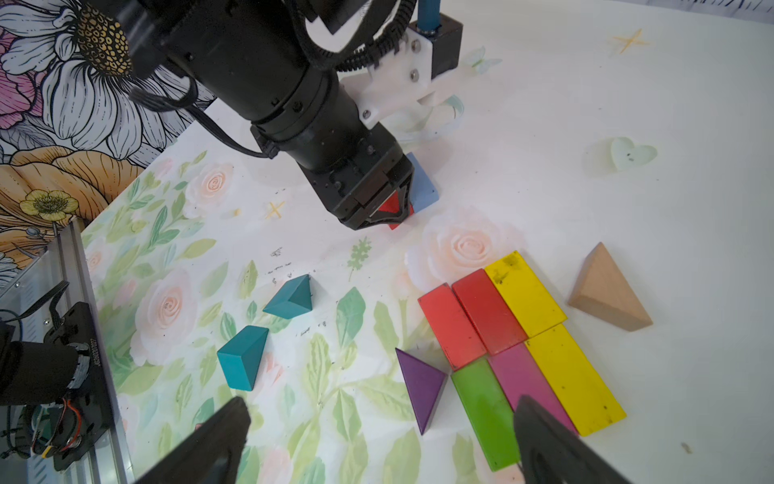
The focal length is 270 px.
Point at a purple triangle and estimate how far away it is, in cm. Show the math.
Position in the image: (421, 386)
Endpoints: (408, 392), (446, 381)
Size in the image = sqrt((446 - 408)**2 + (392 - 381)**2) = 40 px
Real size ~ 2.8 cm
Distance = focal length * real size / size in the image = 270 * 2.8 / 40 = 18.9 cm
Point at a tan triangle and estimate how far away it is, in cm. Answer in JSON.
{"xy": [607, 291], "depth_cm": 18.2}
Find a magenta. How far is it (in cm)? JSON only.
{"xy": [524, 376], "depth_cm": 18.9}
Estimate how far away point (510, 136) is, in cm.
28.0
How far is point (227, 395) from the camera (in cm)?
27.2
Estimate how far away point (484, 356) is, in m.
0.20
